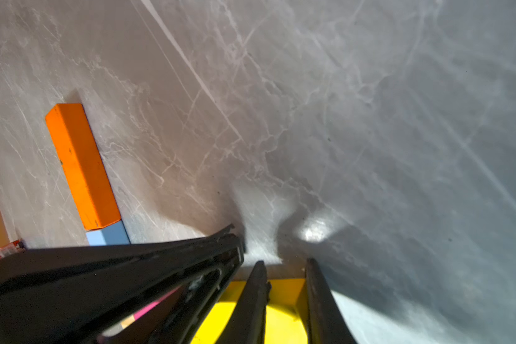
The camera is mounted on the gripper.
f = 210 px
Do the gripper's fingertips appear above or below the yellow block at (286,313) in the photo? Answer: above
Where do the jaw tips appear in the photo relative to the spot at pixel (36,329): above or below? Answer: above
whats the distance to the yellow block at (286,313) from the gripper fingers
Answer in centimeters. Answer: 1.5 cm
